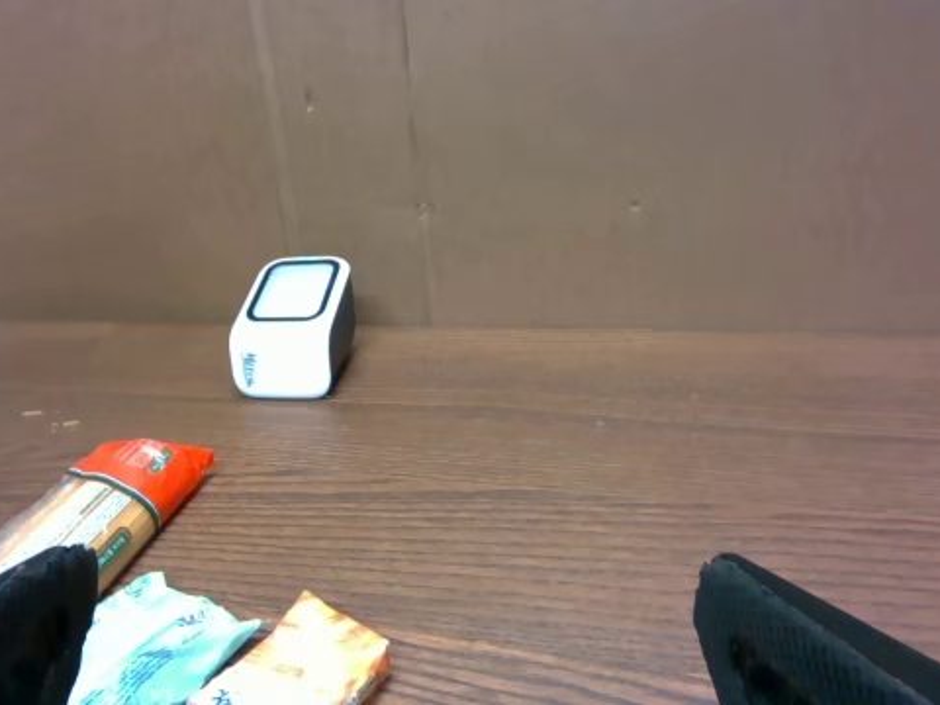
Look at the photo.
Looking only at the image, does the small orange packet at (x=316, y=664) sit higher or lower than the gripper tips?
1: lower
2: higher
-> 1
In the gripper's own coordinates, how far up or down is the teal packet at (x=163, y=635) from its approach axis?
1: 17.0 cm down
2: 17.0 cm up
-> 1
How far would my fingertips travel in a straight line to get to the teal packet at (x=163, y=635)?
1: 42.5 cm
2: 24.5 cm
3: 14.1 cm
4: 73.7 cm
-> 2
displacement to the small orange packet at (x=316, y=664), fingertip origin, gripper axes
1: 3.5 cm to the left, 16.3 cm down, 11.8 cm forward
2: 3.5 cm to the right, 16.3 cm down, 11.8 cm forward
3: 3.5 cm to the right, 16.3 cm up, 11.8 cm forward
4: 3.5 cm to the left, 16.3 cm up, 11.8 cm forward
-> 1
